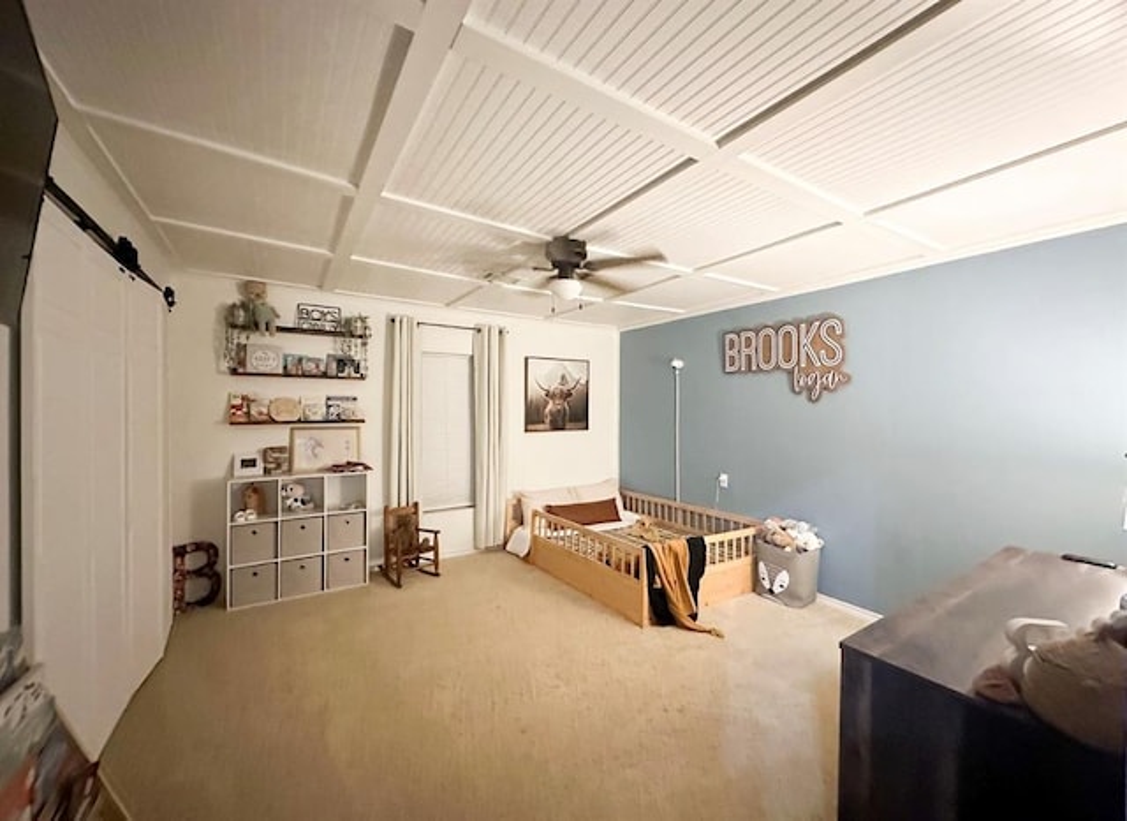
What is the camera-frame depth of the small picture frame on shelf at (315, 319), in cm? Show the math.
Edges: (295, 315), (342, 320)
True span across the view ≈ 41.1 cm
Apparent span = √((342 - 295)² + (320 - 315)²) = 47 px
Focal length ≈ 450 px
Depth = focal length × true span / apparent span = 450 × 41.1 / 47 = 393.5 cm
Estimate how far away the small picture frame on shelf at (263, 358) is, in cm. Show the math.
Edges: (243, 359), (283, 360)
True span across the view ≈ 32.7 cm
Apparent span = √((283 - 243)² + (360 - 359)²) = 40 px
Depth = focal length × true span / apparent span = 450 × 32.7 / 40 = 367.9 cm
